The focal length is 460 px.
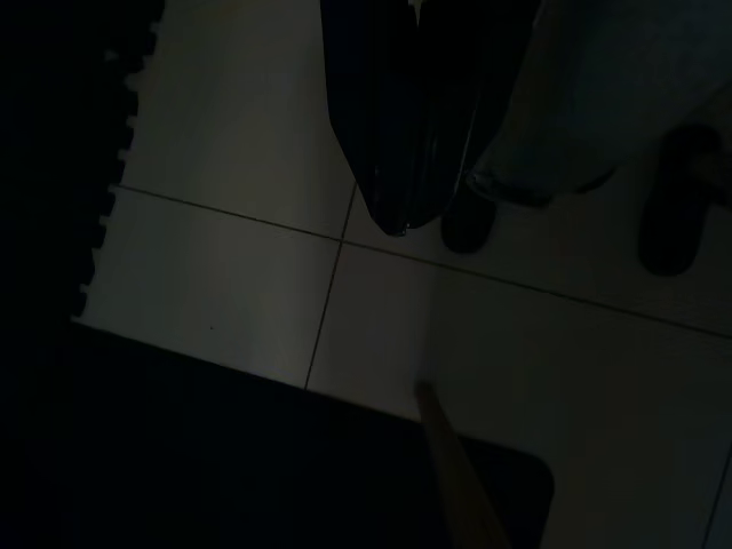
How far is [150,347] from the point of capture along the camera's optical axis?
2.583 feet

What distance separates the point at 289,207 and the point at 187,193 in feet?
0.625

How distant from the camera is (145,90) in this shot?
780mm

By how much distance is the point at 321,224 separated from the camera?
0.727 metres

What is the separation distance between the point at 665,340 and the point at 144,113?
92.2 centimetres

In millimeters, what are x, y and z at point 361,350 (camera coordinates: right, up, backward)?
(-16, -112, -722)

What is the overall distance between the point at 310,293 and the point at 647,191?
53.1 cm

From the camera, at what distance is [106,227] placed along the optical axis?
791mm

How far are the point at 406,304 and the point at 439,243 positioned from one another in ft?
0.358

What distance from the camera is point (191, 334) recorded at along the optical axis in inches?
30.34

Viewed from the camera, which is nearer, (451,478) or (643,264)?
(451,478)

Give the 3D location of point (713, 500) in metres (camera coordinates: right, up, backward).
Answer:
(0.497, -0.321, -0.651)

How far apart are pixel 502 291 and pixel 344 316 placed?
249mm

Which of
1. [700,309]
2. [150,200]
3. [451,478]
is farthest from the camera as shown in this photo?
[150,200]

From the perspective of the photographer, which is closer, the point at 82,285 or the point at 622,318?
the point at 622,318

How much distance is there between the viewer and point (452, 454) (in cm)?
50.6

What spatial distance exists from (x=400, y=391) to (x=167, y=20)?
0.755m

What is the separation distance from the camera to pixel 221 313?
29.95 inches

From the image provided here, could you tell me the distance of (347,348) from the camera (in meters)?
0.726

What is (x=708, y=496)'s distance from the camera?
0.652 m

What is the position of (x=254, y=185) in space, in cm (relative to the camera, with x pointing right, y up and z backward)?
(-19.7, 15.9, -74.6)

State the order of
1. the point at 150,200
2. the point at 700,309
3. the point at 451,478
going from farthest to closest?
the point at 150,200
the point at 700,309
the point at 451,478
